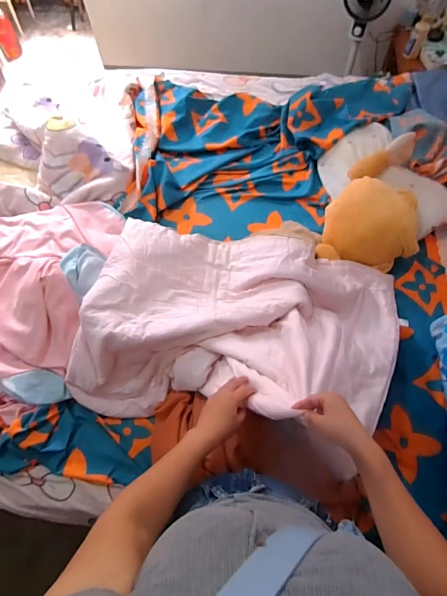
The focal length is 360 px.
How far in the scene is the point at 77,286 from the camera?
0.947 metres

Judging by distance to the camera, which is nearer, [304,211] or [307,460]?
[307,460]

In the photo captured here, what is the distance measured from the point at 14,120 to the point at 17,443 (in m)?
1.338

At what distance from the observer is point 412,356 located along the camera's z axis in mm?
1061

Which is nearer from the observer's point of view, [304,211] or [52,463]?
[52,463]

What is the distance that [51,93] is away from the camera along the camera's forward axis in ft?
5.442

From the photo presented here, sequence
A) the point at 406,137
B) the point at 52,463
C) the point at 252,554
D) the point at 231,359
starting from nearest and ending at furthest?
the point at 252,554 → the point at 231,359 → the point at 52,463 → the point at 406,137

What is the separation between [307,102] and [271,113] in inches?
6.46

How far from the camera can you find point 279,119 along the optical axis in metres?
1.507

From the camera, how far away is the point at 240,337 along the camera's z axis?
0.843 meters

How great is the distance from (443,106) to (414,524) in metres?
1.664

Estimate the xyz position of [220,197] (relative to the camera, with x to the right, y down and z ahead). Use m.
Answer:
(-0.012, -0.368, 1.322)

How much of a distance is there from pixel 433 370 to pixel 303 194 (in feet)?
2.400

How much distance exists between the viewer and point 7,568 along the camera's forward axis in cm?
155.4

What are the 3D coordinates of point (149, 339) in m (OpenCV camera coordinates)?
(-0.172, 0.095, 0.836)

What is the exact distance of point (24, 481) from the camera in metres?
0.887

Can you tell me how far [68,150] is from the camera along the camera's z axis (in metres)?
1.224

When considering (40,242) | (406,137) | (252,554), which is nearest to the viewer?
(252,554)

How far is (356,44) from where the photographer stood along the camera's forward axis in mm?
1951

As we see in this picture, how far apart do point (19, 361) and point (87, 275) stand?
0.921 feet

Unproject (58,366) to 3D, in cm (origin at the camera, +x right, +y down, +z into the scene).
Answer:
(-42.9, 18.0, 94.2)

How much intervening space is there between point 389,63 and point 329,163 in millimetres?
1311

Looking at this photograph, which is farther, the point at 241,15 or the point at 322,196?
the point at 241,15
